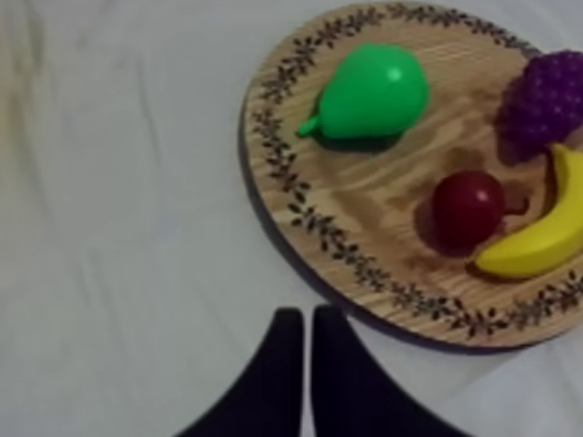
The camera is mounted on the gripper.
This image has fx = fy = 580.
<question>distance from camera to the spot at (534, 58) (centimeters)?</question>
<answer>Around 45.4 centimeters</answer>
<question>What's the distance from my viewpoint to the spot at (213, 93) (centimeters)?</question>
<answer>Around 45.3 centimeters</answer>
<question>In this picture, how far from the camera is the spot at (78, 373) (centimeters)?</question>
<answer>Around 32.4 centimeters</answer>
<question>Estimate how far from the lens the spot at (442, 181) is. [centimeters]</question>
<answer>Around 38.5 centimeters</answer>
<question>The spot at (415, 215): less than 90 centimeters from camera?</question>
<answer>Yes</answer>
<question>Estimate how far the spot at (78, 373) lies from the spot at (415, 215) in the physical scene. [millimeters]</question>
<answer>Around 251 millimeters</answer>
